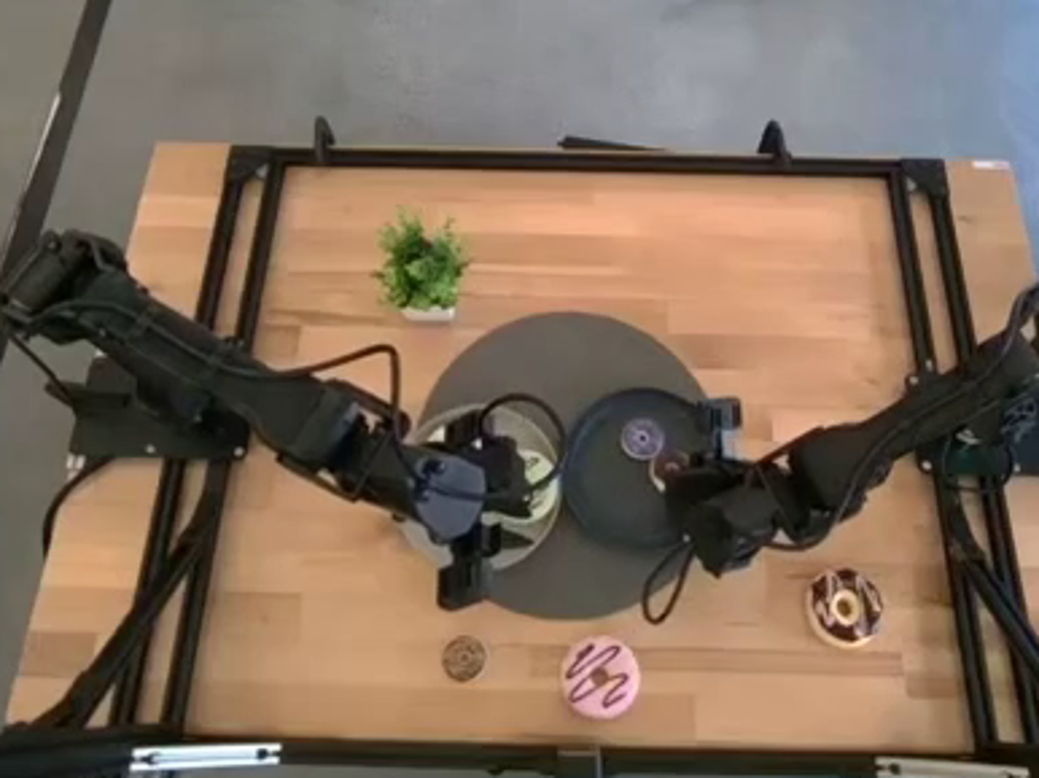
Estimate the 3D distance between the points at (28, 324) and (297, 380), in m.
0.207
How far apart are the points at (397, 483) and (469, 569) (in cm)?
12.4
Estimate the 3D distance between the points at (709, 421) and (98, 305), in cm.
57.6
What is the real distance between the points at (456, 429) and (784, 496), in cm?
31.2
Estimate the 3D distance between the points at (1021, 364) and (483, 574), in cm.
46.2
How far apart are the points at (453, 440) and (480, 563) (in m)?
0.134
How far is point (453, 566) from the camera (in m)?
0.736
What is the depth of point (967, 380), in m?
0.685
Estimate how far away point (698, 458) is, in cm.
92.3
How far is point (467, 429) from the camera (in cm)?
81.1
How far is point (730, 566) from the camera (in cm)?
90.1
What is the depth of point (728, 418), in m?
0.908
